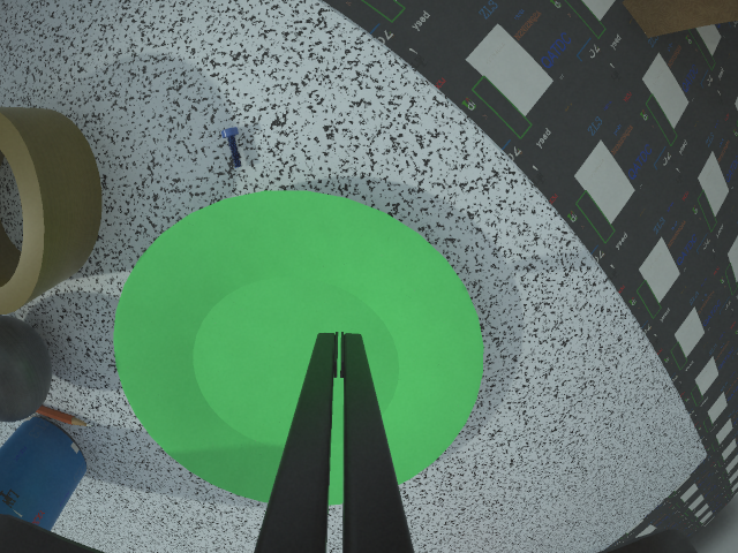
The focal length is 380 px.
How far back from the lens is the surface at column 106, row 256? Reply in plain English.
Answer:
I'd say 0.167 m.
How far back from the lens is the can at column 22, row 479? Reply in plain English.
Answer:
I'd say 0.144 m.
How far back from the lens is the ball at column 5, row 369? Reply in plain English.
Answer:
I'd say 0.129 m.
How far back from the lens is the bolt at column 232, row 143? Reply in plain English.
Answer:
I'd say 0.152 m.
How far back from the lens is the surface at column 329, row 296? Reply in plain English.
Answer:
I'd say 0.182 m.
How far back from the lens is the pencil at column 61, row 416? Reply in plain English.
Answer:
I'd say 0.192 m.
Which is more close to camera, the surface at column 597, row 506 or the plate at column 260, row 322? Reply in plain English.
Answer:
The plate at column 260, row 322 is closest.
